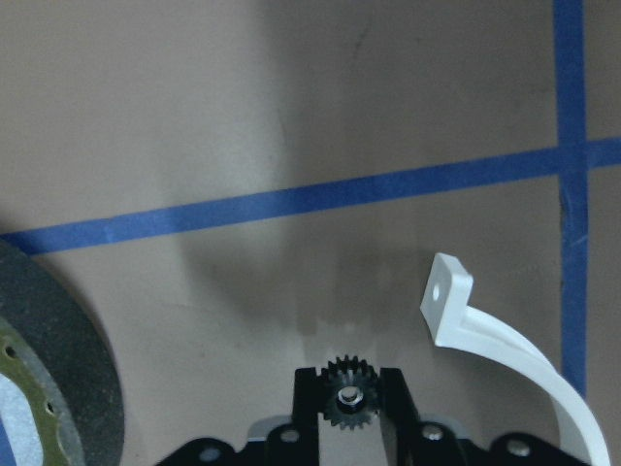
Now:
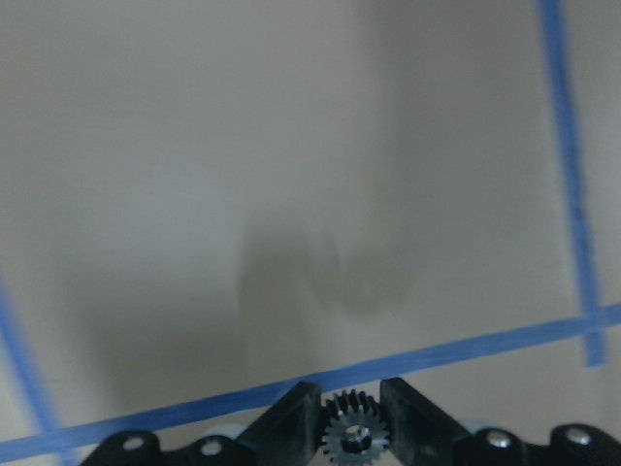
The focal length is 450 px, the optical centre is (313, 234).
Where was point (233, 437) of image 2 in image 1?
on the gripper
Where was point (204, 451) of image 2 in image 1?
on the gripper
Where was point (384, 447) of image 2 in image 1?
on the gripper
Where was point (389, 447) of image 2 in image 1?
on the gripper
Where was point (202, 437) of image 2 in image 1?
on the gripper
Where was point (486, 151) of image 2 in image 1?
out of view
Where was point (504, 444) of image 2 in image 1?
on the gripper
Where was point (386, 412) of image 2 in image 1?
on the gripper
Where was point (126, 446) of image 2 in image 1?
on the gripper
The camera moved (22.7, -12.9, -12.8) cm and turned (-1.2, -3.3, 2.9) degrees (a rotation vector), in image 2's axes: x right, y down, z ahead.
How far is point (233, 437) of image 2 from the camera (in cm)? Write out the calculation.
Same point in image 1: it moves with the camera, so can't triangulate
Depth by eye ≈ 11.3 cm
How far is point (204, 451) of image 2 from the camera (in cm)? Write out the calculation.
Same point in image 1: it moves with the camera, so can't triangulate
Depth by eye ≈ 10.7 cm
